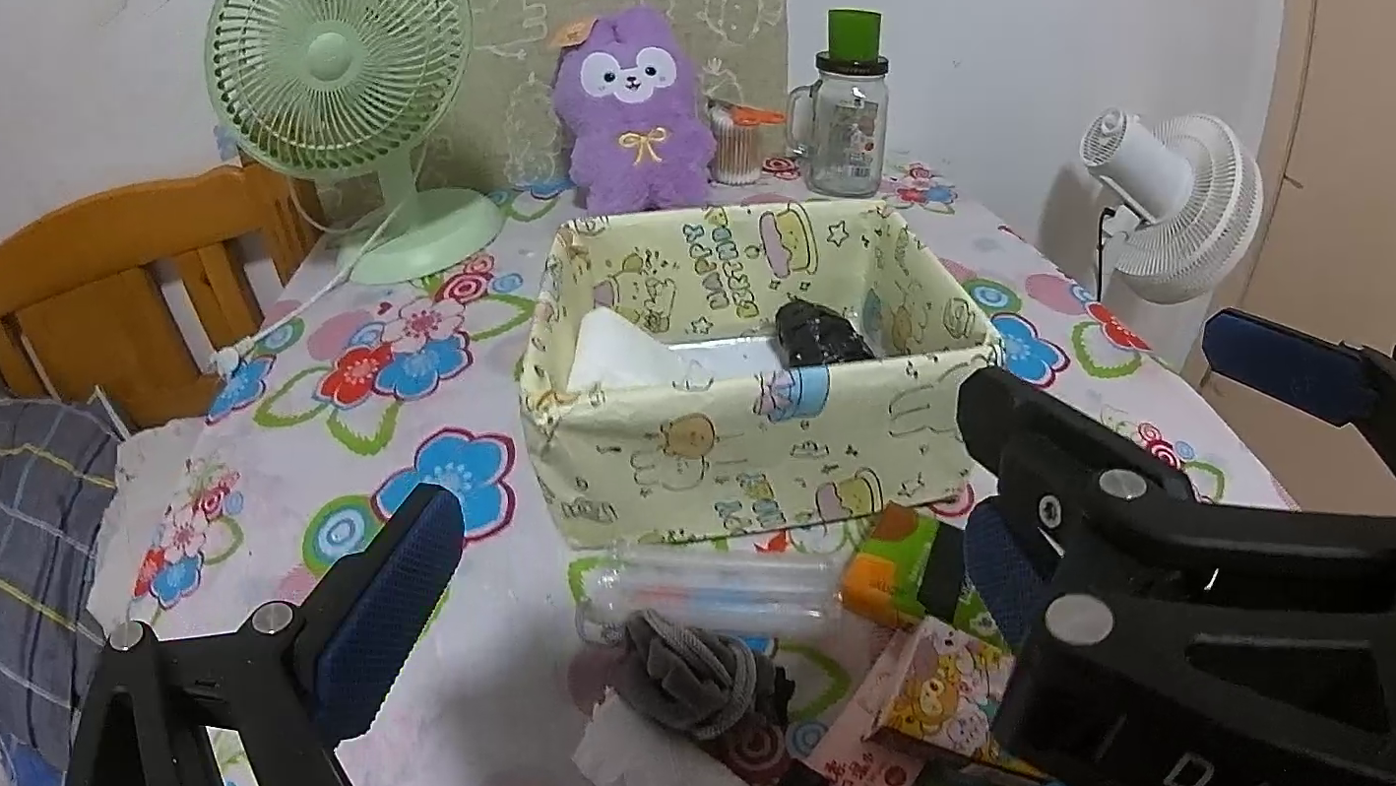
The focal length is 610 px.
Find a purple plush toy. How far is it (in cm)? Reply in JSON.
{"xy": [635, 112], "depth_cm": 52.0}
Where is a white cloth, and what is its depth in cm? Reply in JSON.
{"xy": [620, 354], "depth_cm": 27.5}
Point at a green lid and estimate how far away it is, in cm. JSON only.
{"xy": [855, 36], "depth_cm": 50.9}
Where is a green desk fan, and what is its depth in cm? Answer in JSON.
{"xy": [349, 83], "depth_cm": 34.9}
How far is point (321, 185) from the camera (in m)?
0.584
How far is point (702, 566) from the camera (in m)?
0.247
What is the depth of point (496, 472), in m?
0.304
